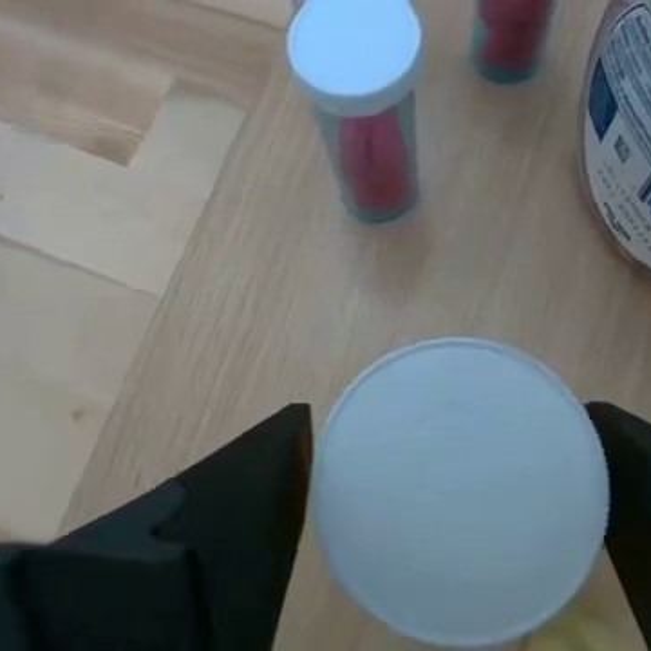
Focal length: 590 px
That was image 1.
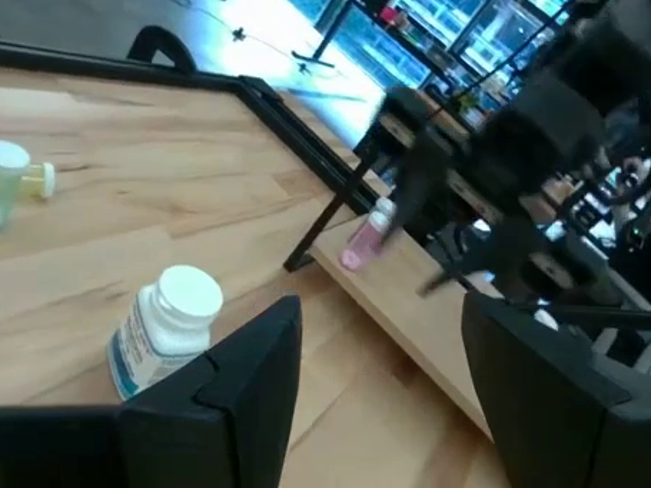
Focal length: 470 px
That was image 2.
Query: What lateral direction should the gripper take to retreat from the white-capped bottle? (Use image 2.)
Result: right
